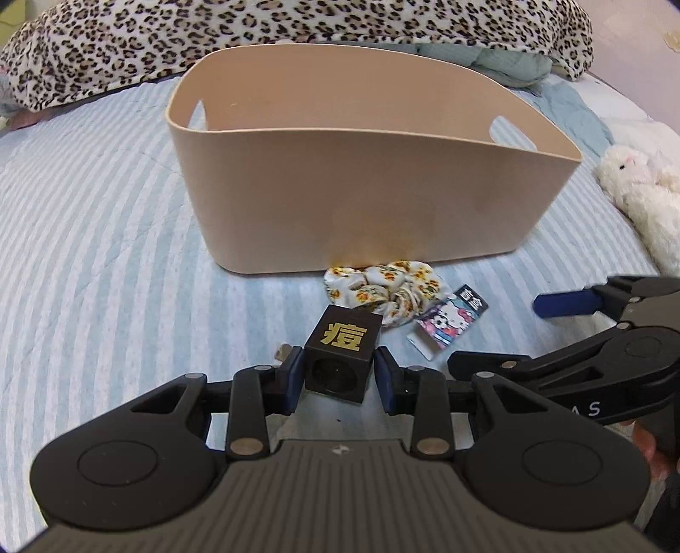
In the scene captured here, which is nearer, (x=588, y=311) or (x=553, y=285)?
(x=588, y=311)

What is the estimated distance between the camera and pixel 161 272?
0.202 meters

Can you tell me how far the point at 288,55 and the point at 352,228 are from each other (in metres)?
0.202

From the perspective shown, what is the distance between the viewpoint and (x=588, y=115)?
49.4 centimetres

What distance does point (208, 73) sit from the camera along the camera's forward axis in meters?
0.208

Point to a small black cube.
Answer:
(340, 353)

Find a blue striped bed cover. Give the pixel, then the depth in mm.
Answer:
(106,255), 204 mm

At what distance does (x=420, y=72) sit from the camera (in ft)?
0.923

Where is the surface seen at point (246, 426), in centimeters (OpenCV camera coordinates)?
(-2.2, 3.5, 6.7)

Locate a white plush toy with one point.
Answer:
(638,187)

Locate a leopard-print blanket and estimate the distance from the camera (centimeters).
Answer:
(254,30), 40.8 centimeters

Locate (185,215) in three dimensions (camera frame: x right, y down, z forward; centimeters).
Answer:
(-12.9, -5.2, 23.6)

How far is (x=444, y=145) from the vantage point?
14.0cm

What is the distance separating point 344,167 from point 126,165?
0.921 feet

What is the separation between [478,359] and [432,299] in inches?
2.10

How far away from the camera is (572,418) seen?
58 millimetres

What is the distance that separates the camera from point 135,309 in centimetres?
18.3

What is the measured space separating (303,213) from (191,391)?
0.366ft

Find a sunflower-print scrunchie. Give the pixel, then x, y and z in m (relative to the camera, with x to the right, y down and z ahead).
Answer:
(382, 289), at (0.025, 0.007, 0.196)

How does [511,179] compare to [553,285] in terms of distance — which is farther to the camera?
[553,285]

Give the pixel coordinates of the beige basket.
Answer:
(361, 191)

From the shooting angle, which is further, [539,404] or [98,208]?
[98,208]

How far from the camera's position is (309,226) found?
6.90 inches
